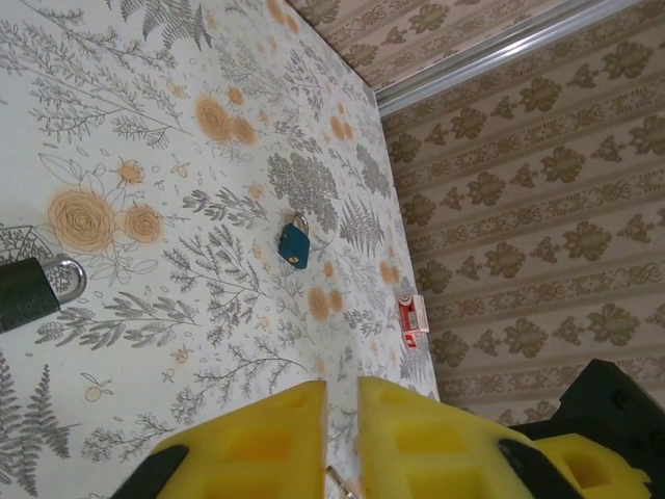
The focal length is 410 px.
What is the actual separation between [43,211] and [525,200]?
0.722 m

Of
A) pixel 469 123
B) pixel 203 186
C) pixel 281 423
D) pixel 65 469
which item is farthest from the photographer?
pixel 469 123

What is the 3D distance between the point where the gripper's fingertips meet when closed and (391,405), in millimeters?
20

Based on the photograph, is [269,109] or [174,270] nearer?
[174,270]

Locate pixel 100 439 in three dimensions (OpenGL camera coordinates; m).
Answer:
(-0.133, -0.107, -0.226)

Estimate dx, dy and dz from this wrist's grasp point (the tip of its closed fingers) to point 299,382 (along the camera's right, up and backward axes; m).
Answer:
(-0.037, -0.093, -0.298)

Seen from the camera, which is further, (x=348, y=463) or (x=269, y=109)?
(x=269, y=109)

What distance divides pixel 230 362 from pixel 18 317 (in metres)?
0.156

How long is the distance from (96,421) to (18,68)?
21.3cm

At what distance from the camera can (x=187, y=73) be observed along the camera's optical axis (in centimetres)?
36.7

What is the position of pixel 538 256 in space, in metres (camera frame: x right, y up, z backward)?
(0.358, -0.011, -0.711)

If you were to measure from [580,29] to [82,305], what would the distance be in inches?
34.51

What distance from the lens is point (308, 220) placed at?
1.587 ft

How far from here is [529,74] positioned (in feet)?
2.485

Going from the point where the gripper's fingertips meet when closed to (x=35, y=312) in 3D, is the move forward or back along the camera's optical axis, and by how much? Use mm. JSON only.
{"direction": "forward", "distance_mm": 111}

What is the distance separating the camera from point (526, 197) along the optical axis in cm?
73.4

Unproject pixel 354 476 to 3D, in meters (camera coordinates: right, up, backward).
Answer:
(0.020, -0.242, -0.431)

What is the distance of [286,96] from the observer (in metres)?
0.516

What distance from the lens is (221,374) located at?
31.3 cm

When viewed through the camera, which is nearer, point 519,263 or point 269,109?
point 269,109

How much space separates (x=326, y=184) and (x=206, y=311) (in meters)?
0.287

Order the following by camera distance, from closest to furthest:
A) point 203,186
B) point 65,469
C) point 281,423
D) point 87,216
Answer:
point 281,423 → point 65,469 → point 87,216 → point 203,186

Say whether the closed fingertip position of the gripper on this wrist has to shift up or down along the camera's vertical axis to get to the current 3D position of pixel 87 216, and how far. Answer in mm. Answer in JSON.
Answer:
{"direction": "up", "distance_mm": 55}

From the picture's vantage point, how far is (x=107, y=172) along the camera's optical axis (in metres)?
0.272

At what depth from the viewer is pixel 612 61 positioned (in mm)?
690

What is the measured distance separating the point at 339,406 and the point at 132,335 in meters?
0.254

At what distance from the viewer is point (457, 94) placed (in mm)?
825
